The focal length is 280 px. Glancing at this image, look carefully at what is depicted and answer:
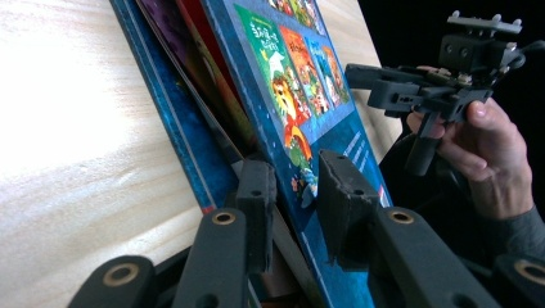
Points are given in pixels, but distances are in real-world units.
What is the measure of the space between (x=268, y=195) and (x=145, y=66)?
78 mm

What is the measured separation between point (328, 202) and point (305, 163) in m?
0.040

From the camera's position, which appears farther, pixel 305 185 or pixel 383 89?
pixel 383 89

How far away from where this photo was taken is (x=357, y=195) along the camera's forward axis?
0.245 ft

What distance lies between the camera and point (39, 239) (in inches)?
2.94

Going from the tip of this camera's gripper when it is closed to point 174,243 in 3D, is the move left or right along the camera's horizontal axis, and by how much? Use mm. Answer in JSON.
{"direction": "left", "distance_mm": 47}

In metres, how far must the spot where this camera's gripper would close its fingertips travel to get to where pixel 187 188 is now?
0.046

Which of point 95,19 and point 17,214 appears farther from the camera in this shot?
point 95,19

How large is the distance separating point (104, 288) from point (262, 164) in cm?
5.6

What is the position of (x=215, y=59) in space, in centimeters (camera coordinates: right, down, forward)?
(-2.6, -4.3, 12.5)

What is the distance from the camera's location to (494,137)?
280mm

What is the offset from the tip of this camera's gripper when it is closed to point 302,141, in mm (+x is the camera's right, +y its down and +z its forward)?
(5, -14, 23)

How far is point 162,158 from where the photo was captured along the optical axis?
0.364 feet

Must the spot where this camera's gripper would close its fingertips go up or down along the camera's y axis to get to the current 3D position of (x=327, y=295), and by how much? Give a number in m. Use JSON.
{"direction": "down", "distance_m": 0.046}

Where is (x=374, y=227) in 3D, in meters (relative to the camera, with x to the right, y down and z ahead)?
(0.026, 0.019, 0.071)

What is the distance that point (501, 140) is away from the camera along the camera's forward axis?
0.913 ft

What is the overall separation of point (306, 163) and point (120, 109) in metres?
0.080

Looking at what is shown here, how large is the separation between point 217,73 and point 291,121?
0.136 feet

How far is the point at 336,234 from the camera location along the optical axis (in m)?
0.084

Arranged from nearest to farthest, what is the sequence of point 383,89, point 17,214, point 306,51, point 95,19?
point 17,214, point 95,19, point 306,51, point 383,89

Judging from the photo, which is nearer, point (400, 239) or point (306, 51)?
point (400, 239)

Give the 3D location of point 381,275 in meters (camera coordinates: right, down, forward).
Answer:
(0.027, 0.030, 0.070)

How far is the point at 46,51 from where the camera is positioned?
0.088 meters

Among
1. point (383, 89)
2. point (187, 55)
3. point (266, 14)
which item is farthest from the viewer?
point (383, 89)

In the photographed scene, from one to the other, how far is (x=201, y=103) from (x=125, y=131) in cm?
3.9

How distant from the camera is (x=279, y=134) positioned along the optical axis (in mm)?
111

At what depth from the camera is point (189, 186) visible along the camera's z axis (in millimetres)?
118
